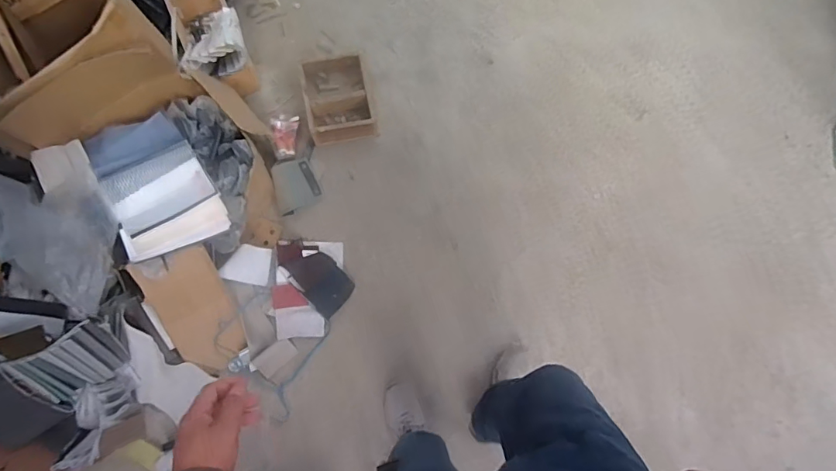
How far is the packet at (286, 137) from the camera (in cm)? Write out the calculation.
Edges: (284, 116), (284, 159)
Real size ≈ 13.6 cm
Apparent size = 159 - 116 = 43 px
Focal length ≈ 480 px
Depth = focal length × real size / apparent size = 480 × 13.6 / 43 = 151.8 cm
